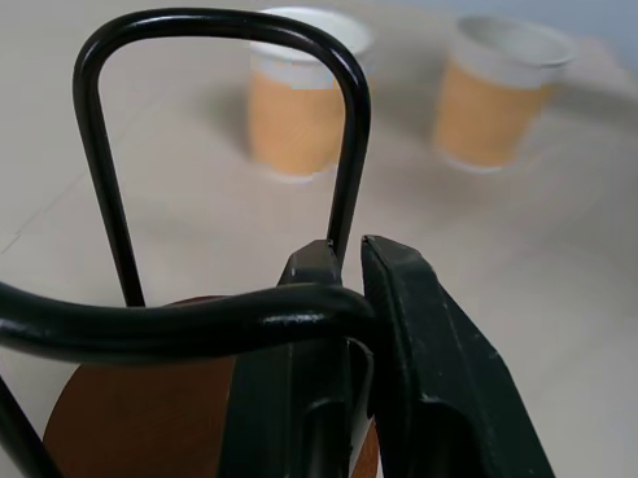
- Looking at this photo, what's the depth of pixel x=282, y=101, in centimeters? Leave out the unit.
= 27.3
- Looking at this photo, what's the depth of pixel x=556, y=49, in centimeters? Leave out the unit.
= 31.6
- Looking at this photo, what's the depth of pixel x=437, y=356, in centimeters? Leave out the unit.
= 6.5
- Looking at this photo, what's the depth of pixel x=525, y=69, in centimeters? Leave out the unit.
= 29.1
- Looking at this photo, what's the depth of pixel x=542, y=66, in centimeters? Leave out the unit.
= 29.2
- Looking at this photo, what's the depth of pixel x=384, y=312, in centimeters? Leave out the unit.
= 7.3
